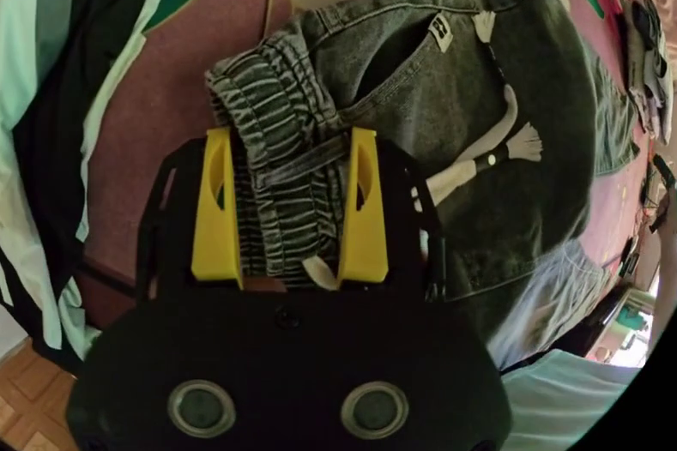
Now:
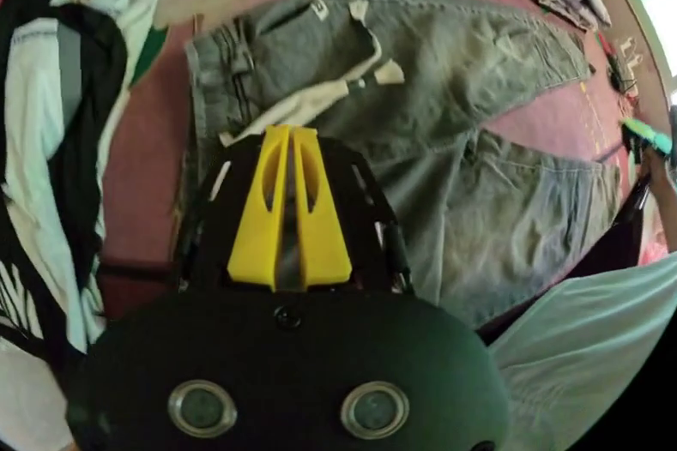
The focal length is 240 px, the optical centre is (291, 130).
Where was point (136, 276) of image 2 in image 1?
[126, 292]
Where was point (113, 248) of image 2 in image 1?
[99, 254]
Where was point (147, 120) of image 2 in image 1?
[164, 95]
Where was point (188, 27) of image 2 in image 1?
out of view
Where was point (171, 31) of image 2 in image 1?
out of view
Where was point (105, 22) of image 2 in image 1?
out of view
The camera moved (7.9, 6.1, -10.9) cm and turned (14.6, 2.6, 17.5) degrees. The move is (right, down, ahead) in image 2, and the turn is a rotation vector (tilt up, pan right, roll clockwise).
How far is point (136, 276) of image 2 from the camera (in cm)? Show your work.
In image 1: (126, 292)
Lens distortion: too large to triangulate
Depth ≈ 22.0 cm
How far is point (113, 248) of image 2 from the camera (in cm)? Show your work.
In image 1: (99, 254)
Lens distortion: too large to triangulate
Depth ≈ 22.7 cm
